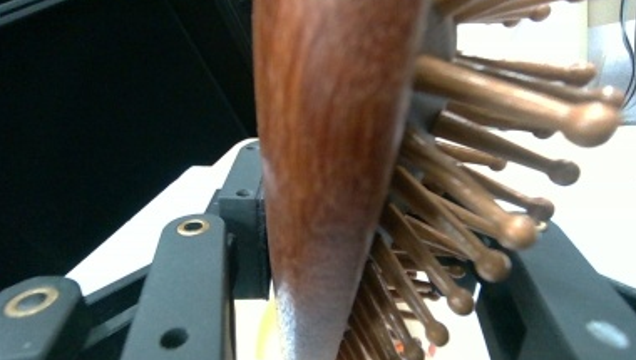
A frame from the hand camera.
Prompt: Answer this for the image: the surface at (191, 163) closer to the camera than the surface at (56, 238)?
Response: No.

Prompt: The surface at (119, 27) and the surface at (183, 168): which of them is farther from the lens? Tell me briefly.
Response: I think the surface at (183, 168).

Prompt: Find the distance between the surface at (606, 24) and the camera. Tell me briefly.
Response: Depth: 113 cm.

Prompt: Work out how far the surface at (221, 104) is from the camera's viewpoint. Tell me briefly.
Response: Roughly 134 cm from the viewpoint.

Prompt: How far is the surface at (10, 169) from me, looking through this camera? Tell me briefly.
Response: The surface at (10, 169) sits about 92 cm away.

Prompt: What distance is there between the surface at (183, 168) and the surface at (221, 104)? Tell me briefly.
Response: Roughly 27 cm.

